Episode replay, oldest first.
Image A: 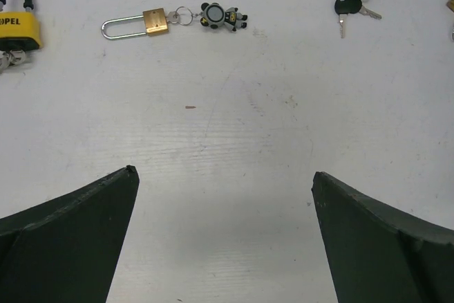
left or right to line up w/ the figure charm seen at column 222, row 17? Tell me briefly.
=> It's left for the figure charm seen at column 222, row 17.
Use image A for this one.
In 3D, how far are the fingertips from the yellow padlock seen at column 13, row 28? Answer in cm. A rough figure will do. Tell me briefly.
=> I estimate 34 cm.
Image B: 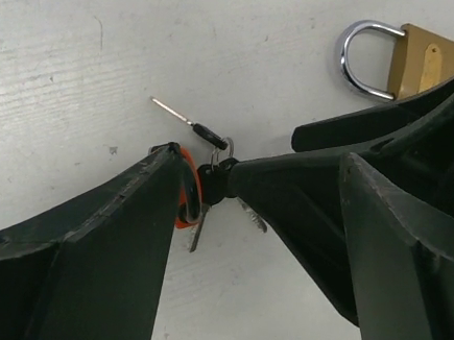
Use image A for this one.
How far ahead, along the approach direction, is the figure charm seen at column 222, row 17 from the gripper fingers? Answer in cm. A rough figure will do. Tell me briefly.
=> Approximately 27 cm.
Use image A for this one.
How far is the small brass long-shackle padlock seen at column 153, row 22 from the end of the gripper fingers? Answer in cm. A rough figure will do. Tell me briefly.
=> About 28 cm from the small brass long-shackle padlock seen at column 153, row 22.
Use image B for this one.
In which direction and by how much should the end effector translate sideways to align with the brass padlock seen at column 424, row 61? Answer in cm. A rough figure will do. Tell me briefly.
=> Probably 11 cm right.
